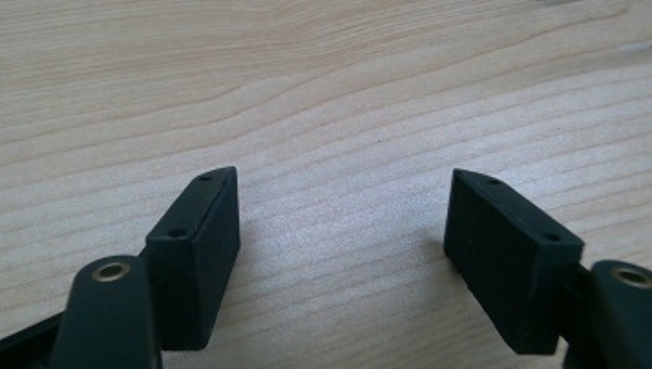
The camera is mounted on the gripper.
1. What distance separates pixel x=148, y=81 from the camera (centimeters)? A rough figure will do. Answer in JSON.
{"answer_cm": 13}
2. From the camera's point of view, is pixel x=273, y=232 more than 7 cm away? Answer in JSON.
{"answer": true}
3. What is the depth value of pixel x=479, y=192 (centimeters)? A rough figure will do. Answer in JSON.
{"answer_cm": 8}
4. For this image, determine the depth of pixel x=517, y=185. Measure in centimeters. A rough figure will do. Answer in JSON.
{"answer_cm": 12}
